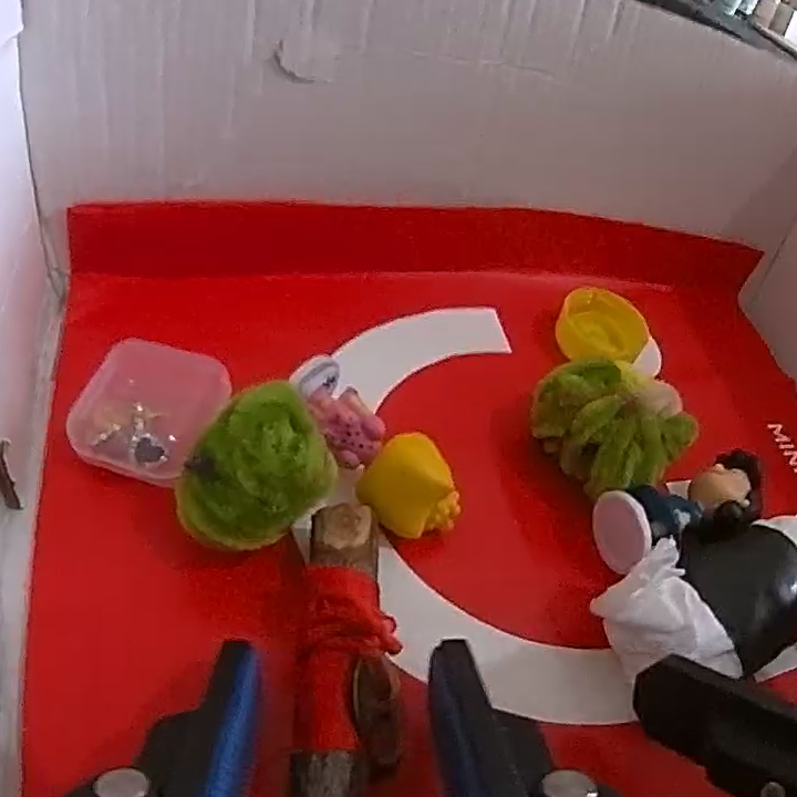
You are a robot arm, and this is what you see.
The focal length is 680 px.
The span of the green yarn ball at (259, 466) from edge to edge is 0.034 m.
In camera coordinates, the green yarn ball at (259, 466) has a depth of 0.131 m.
